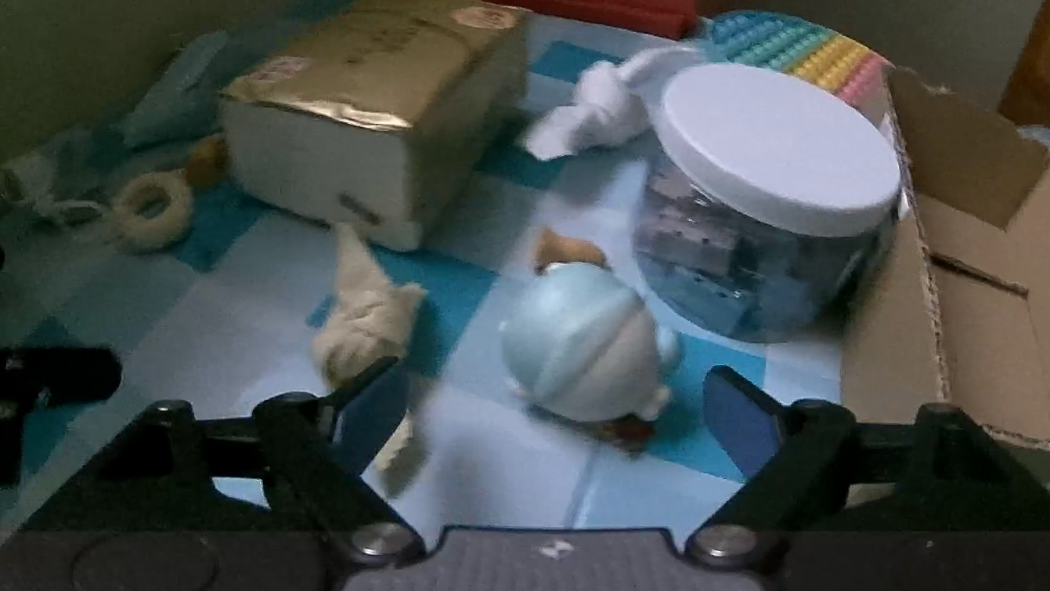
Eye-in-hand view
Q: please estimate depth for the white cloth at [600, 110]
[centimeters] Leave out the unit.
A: 27.6
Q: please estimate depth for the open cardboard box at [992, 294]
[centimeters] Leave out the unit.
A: 24.7
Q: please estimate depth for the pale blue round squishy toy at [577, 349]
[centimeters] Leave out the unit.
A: 15.6
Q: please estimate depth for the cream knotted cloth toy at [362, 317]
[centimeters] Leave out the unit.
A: 17.1
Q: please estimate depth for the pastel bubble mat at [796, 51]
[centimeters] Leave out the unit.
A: 42.3
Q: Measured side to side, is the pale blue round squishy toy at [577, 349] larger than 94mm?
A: No
